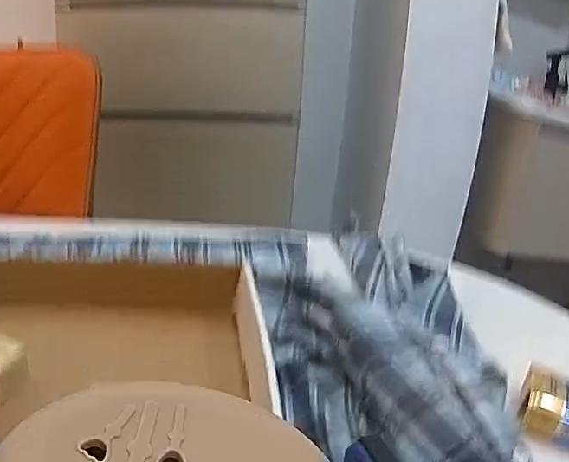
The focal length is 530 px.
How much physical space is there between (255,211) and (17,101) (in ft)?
2.33

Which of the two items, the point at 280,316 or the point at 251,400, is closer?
the point at 251,400

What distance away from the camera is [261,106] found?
111.7 cm

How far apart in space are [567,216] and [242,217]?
955 mm

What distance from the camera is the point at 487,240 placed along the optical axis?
1.46m

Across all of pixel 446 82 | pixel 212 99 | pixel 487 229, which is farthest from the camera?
pixel 487 229

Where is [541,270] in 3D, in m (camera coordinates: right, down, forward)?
(1.023, 0.120, 1.921)

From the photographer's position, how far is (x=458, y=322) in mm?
419

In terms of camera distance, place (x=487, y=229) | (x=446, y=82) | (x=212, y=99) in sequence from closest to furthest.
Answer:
(x=212, y=99), (x=446, y=82), (x=487, y=229)

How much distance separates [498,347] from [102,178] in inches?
37.45

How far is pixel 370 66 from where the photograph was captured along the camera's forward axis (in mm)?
1431

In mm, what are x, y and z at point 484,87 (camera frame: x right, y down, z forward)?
(509, -360, 1234)

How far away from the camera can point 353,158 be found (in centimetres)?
158.1

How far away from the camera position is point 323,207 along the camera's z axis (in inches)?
71.87

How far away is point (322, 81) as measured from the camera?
1651mm

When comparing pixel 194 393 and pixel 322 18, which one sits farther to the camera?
pixel 322 18

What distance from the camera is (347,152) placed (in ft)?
5.40

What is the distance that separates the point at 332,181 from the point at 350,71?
0.38 meters

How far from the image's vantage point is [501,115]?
134.1 centimetres

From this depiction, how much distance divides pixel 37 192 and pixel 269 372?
40.1 cm

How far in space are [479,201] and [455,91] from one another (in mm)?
375

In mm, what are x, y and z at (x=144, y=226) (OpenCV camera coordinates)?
(-142, -5, 528)

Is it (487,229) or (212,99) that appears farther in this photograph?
(487,229)
